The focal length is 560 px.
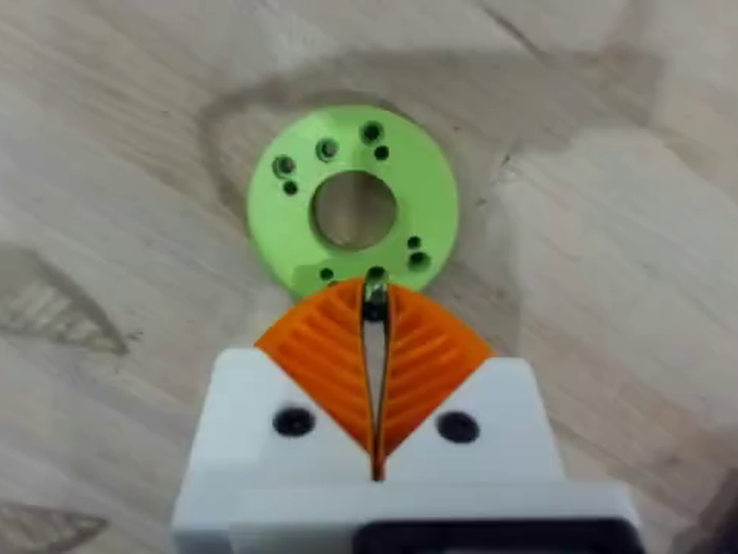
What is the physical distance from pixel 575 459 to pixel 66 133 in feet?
0.88

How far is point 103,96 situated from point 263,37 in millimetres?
67

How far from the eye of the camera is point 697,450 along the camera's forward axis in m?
0.27

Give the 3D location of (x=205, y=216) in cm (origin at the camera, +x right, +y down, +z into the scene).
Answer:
(-6.8, -2.5, 23.3)

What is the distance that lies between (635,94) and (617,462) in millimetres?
170

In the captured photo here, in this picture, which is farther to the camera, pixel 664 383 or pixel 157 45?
pixel 664 383

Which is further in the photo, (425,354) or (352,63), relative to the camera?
(352,63)

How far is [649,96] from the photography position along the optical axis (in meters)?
0.23

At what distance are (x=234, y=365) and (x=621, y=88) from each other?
0.19 metres

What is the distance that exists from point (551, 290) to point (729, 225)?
8.2 centimetres

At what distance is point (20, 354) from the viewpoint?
9.70 inches

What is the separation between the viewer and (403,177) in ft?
0.73

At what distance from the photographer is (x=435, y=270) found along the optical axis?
0.23m

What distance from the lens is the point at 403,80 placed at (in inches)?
8.85

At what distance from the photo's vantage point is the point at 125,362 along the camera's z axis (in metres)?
0.25

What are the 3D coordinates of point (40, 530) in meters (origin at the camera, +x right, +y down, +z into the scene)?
(-0.159, 0.123, 0.271)

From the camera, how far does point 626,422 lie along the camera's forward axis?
0.873ft

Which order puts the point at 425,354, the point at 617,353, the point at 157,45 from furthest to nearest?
the point at 617,353
the point at 157,45
the point at 425,354

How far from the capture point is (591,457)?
0.27 metres

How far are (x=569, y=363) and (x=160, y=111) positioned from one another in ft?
0.68

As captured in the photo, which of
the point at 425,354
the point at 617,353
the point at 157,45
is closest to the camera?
the point at 425,354

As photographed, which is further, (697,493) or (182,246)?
(697,493)

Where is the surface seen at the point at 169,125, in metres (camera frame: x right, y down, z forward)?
(-0.081, -0.061, 0.225)
